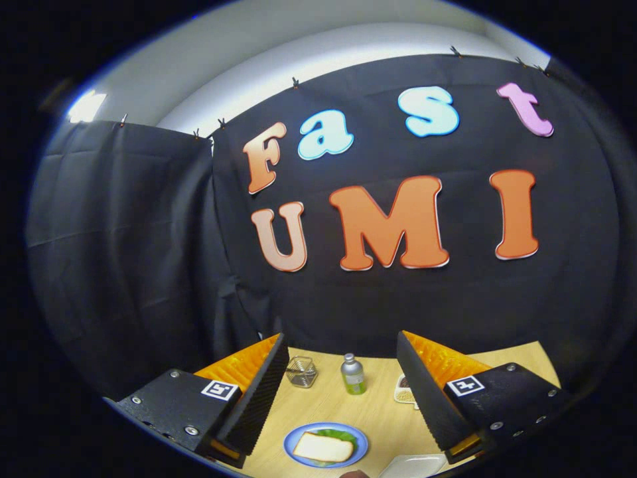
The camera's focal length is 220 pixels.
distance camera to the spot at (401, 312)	63.7 centimetres
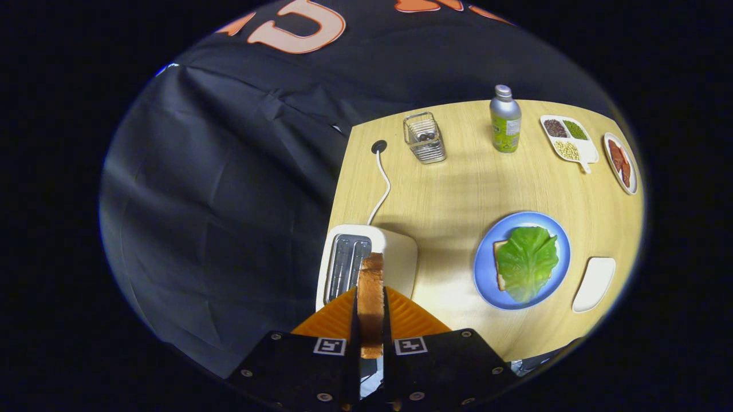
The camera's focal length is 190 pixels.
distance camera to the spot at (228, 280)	47.6 centimetres
